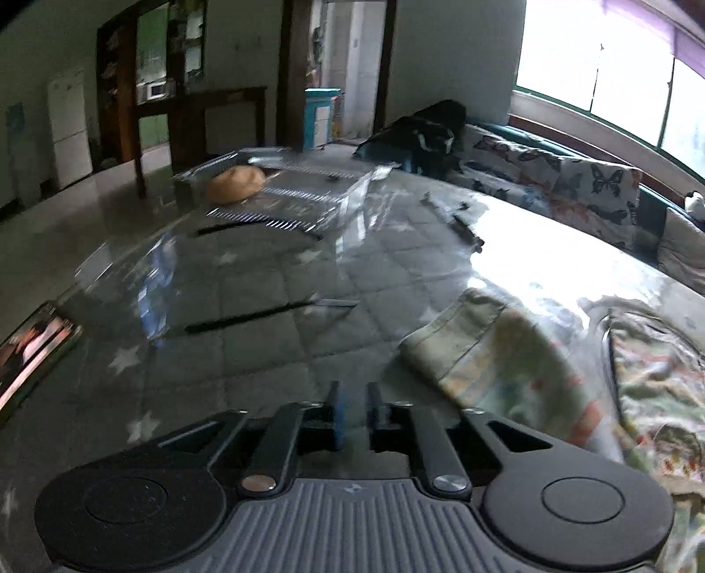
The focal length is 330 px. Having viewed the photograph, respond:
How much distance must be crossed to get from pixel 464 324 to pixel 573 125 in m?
2.62

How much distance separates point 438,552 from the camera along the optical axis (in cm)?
4.1

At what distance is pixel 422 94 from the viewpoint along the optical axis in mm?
1666

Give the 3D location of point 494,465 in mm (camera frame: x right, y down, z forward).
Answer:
(32, 36, 65)

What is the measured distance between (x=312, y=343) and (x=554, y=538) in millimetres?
185

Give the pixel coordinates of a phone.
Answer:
(30, 352)

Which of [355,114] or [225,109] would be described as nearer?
[225,109]

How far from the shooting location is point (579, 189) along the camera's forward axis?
54.46 inches

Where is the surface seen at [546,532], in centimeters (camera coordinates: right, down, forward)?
(3.3, 3.9, 4.0)

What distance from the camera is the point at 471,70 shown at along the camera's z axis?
4.826 ft

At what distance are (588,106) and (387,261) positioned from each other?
9.133ft

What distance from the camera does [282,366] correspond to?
0.20m

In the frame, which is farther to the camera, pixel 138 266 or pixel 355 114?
pixel 355 114

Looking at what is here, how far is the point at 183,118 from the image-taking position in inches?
89.14

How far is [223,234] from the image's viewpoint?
31.2 centimetres

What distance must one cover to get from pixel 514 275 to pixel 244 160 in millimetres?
388

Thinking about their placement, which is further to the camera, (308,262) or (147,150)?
(147,150)

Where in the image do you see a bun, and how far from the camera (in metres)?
[235, 183], 0.371 metres

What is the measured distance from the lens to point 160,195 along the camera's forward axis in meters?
2.22
